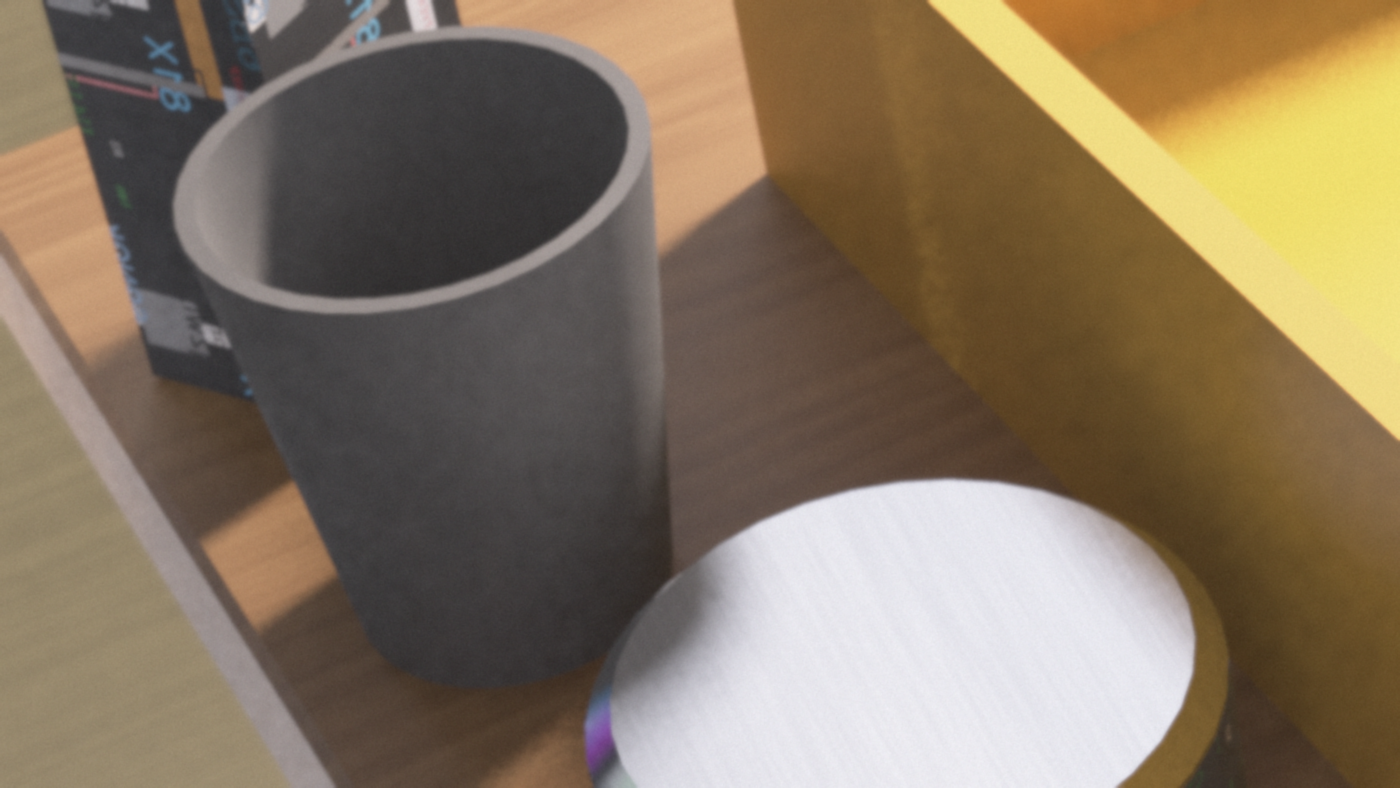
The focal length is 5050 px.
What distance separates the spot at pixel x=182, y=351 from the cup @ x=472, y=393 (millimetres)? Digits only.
118
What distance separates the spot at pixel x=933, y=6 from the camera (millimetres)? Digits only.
708
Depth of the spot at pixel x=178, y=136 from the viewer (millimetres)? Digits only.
757
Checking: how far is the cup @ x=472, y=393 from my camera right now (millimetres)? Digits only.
683
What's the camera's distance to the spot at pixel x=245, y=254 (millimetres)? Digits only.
715
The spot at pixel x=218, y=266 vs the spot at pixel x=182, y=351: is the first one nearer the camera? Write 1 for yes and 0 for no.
1
